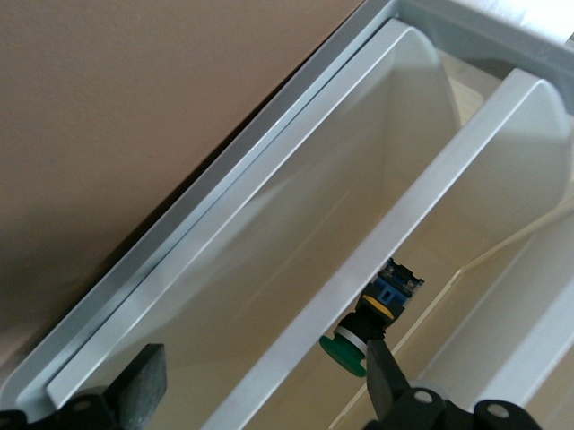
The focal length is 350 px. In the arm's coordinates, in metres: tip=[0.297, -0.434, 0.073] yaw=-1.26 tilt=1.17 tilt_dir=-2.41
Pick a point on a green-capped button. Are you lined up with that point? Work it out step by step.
Green-capped button: at (345, 351)
Going straight down, the gripper lands at: (199, 275)
Error right in the image ≈ 0.038 m
Error up in the image ≈ -0.069 m
Image right, in the arm's axes = (cos(yaw), sin(yaw)) = (cos(-1.26), sin(-1.26)) = (0.306, -0.952)
Image up, in the arm's axes = (-sin(yaw), cos(yaw)) = (0.952, 0.306)
Move = error right * image right + error up * image up = 0.038 * (0.306, -0.952) + (-0.069) * (0.952, 0.306) = (-0.054, -0.057) m
Target = tip + move = (0.297, -0.434) + (-0.054, -0.057) = (0.243, -0.491) m
Distance to move = sqrt((-0.054)^2 + (-0.057)^2) = 0.079 m
Lined up (within 0.02 m)? 0.079 >= 0.02, so no
